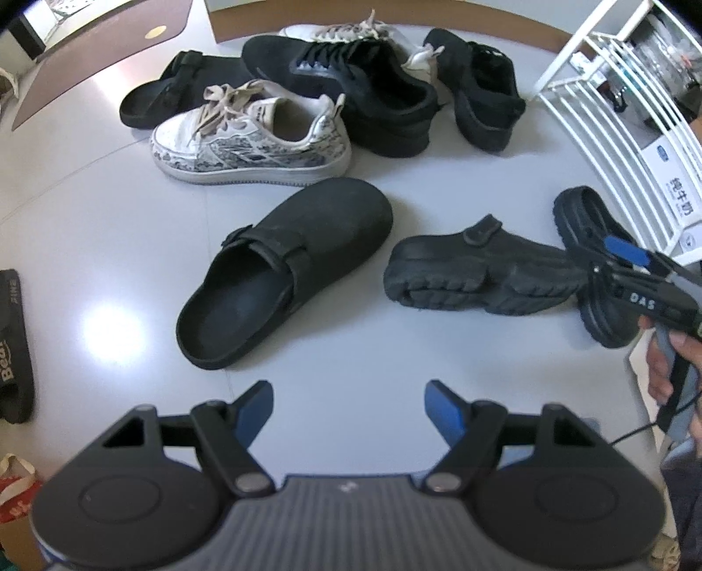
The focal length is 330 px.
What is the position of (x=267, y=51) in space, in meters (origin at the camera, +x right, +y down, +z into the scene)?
(-0.105, -0.341, 0.316)

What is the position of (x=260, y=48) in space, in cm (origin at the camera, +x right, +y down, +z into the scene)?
(-11.5, -34.8, 31.5)

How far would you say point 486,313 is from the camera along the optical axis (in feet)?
1.310

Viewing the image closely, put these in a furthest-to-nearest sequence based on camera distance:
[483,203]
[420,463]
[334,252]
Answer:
[483,203] > [420,463] > [334,252]

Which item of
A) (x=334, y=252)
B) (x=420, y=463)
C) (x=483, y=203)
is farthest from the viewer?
(x=483, y=203)

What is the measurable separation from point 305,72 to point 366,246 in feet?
0.783

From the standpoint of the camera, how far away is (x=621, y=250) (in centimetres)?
24.9

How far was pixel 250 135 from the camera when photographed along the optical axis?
1.031ft

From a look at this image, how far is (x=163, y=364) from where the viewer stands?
36.3 centimetres

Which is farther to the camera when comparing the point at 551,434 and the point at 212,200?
the point at 212,200

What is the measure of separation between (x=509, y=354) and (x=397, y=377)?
0.523 feet

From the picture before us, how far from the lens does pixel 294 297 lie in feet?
0.989

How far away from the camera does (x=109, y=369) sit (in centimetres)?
35.6

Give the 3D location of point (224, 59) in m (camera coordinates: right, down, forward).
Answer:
(-0.181, -0.369, 0.345)

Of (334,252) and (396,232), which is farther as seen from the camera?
(396,232)

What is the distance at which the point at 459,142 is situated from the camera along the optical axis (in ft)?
1.418

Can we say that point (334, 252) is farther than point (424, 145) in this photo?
No

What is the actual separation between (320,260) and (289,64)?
268 mm

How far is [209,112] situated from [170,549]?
0.420 meters

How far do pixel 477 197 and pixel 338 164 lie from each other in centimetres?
20.5

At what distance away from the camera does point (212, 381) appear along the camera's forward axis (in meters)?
0.366

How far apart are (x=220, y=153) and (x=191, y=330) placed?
0.218 m

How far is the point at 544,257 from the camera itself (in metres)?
0.312
